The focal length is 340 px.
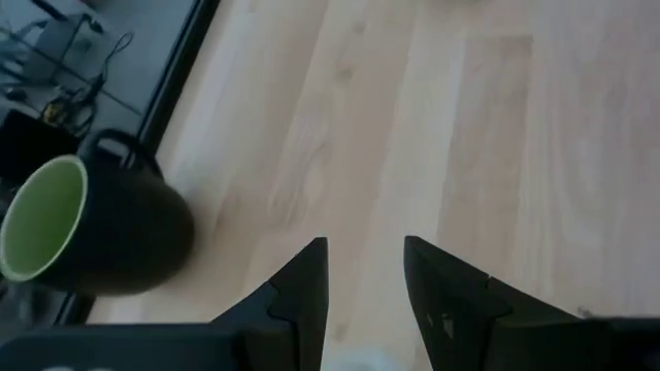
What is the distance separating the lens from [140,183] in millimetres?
246

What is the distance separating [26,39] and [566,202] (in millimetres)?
3515

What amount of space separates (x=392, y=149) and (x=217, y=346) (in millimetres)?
240

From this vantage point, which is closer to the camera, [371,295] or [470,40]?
[371,295]

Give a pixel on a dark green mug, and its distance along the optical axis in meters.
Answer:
(92, 232), 0.209 meters

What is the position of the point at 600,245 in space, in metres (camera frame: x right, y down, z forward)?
(0.157, 0.033, 0.193)

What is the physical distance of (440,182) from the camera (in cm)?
24.0

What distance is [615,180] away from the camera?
0.202m

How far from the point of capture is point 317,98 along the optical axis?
30.8 centimetres

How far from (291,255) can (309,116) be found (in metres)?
0.125

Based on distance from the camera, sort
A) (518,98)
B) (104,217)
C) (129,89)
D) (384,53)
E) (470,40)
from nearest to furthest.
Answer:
(104,217) < (518,98) < (470,40) < (384,53) < (129,89)

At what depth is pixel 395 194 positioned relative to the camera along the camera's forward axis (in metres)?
0.249

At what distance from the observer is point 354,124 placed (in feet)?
0.932

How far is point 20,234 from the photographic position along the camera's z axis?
0.768 feet

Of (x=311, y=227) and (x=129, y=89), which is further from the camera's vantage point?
(x=129, y=89)

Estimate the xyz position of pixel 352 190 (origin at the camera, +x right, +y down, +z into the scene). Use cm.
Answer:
(1.5, 0.1, 26.3)

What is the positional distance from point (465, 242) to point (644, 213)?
99mm

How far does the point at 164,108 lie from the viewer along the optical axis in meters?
0.372
